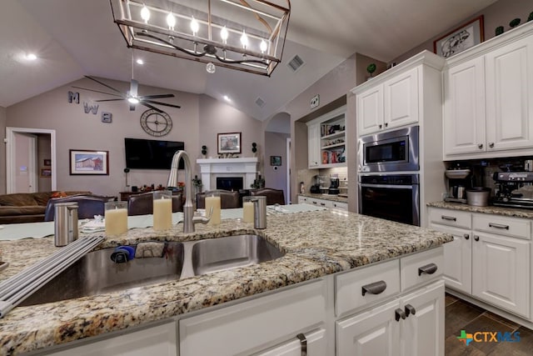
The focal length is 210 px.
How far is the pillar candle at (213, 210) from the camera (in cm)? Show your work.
Endpoints: (212, 196), (213, 224)
Physical size ≈ 17.1 cm
Size in pixels = √((213 - 212)² + (224 - 196)²) = 28 px
Distance = focal length · physical size / size in pixels = 210 · 17.1 / 28 = 128.3 cm
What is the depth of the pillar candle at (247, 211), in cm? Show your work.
Endpoints: (248, 201), (248, 222)
Physical size ≈ 12.9 cm
Size in pixels = 222 - 201 = 21 px
Distance = focal length · physical size / size in pixels = 210 · 12.9 / 21 = 129.0 cm
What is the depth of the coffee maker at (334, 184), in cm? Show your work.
Endpoints: (333, 174), (333, 194)
Physical size ≈ 35.9 cm
Size in pixels = 194 - 174 = 20 px
Distance = focal length · physical size / size in pixels = 210 · 35.9 / 20 = 376.9 cm
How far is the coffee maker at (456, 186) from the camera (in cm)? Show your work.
Endpoints: (458, 168), (458, 202)
Physical size ≈ 33.7 cm
Size in pixels = 202 - 168 = 34 px
Distance = focal length · physical size / size in pixels = 210 · 33.7 / 34 = 208.1 cm
